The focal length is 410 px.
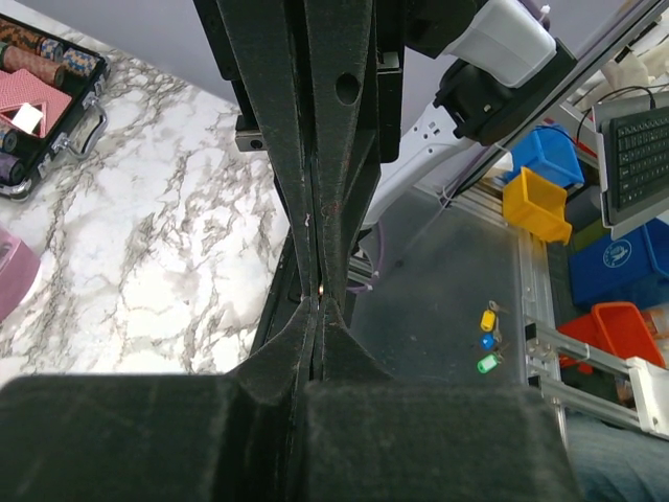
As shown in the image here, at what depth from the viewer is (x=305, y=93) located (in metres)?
0.14

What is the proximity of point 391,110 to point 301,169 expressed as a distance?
0.06 metres

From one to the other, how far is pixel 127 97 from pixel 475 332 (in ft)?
2.50

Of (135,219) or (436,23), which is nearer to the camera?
(436,23)

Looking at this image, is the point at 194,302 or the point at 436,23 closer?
the point at 436,23

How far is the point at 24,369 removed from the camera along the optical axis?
0.47m

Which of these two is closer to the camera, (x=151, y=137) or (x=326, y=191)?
(x=326, y=191)

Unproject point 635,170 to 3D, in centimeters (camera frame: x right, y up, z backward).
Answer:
(42.8, 12.2, -58.2)

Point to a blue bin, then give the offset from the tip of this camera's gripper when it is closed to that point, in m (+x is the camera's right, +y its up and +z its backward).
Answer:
(623, 256), offset (1.458, 0.015, -1.906)

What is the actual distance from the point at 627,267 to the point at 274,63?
2.36 m

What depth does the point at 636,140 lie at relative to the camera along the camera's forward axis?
0.58 meters

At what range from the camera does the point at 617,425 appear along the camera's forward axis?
80.6 cm

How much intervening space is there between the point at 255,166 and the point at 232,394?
74.9 cm

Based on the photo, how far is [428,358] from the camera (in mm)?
713

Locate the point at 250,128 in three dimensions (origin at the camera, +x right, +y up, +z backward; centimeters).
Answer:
(-4.2, 6.2, -19.7)

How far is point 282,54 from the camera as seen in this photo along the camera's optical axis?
0.13 metres

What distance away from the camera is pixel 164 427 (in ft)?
0.10

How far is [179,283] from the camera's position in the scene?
23.47 inches
